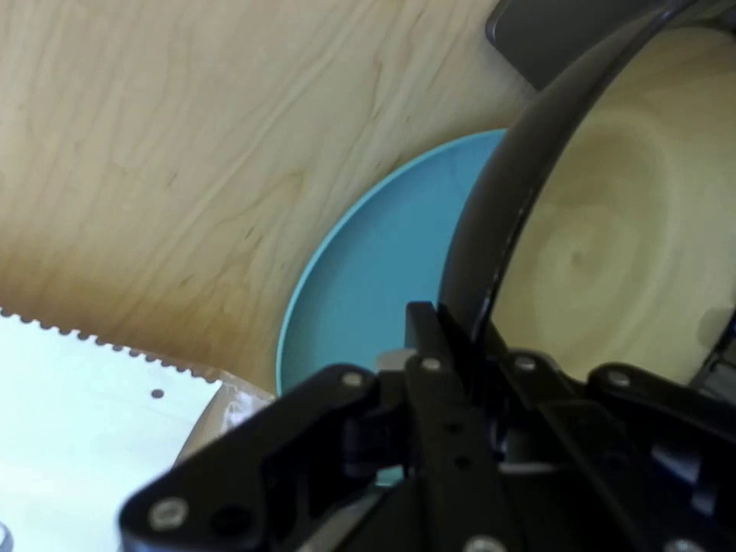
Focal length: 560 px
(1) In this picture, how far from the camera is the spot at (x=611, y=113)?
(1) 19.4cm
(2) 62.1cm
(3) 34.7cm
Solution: (1) 19.4cm
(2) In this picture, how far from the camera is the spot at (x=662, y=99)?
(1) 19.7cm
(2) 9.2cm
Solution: (1) 19.7cm
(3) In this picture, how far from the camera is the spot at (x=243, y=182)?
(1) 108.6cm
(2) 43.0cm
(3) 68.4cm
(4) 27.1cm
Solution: (4) 27.1cm
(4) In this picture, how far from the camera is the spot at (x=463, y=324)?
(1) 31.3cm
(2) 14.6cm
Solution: (2) 14.6cm
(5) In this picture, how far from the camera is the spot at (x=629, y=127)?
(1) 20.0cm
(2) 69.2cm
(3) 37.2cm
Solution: (1) 20.0cm
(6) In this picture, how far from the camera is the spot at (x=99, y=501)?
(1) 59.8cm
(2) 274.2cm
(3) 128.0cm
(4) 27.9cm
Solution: (4) 27.9cm
